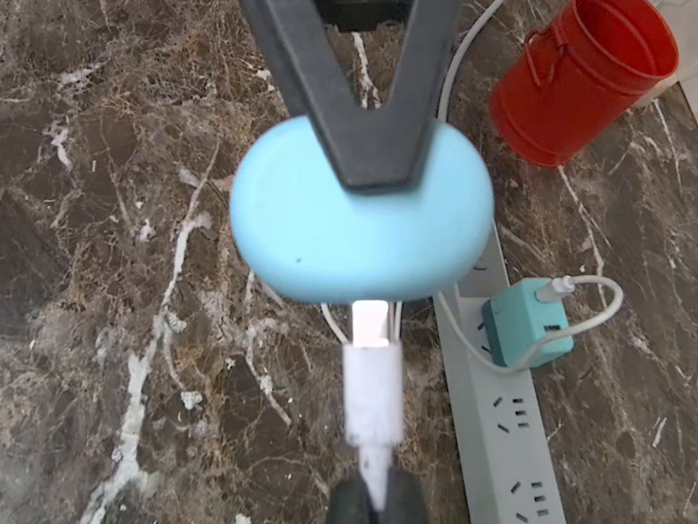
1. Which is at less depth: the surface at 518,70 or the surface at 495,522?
It looks like the surface at 495,522 is nearer.
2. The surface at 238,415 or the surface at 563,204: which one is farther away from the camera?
the surface at 563,204
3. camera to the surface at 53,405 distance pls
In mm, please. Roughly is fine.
Approximately 271 mm.
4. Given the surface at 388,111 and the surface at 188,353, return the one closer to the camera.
Looks like the surface at 388,111.
